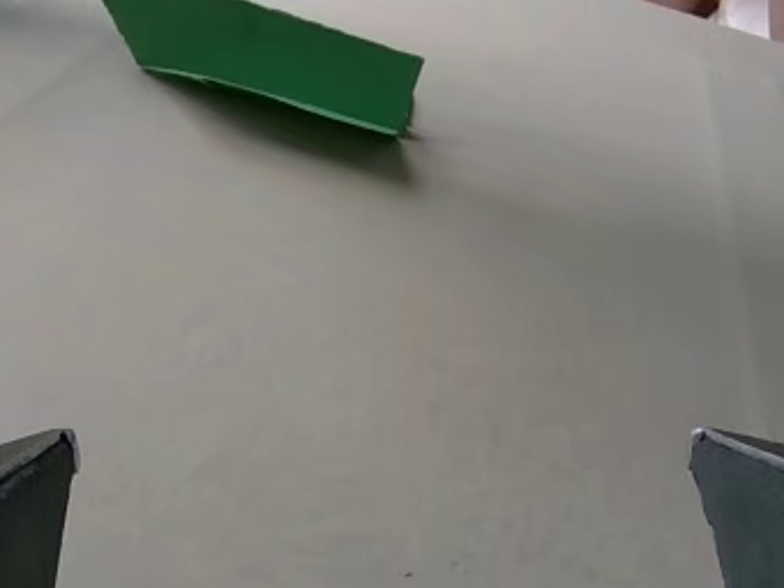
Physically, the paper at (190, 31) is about 13 centimetres in length.
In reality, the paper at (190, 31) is 3 centimetres wide.
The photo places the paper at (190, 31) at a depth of 35 centimetres.
